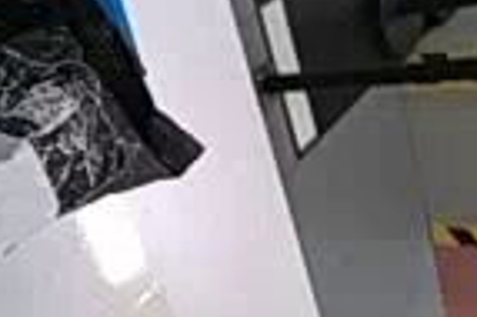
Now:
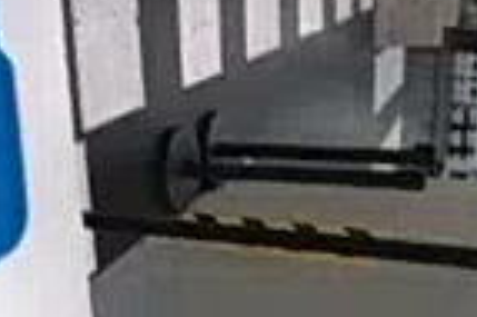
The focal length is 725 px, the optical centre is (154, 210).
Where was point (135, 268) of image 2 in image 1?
[357, 125]
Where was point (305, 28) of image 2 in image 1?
out of view
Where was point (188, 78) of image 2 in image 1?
out of view
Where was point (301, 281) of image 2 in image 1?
out of view
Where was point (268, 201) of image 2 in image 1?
out of view
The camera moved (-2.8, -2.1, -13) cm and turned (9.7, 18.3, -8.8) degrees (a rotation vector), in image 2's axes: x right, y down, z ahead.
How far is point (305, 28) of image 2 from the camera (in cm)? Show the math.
Same point in image 1: out of view, so can't triangulate
Depth by eye ≈ 419.9 cm
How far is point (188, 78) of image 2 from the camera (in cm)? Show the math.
Same point in image 1: out of view, so can't triangulate
Depth by eye ≈ 275.6 cm
